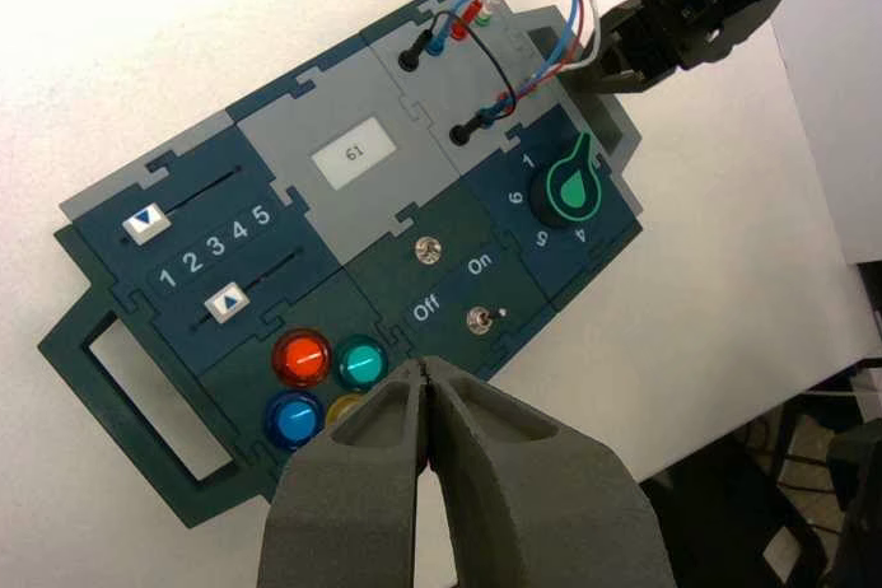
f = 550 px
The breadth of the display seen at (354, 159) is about 1 in.
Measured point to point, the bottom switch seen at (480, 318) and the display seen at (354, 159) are 5 in apart.
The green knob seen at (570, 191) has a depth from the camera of 14 in.
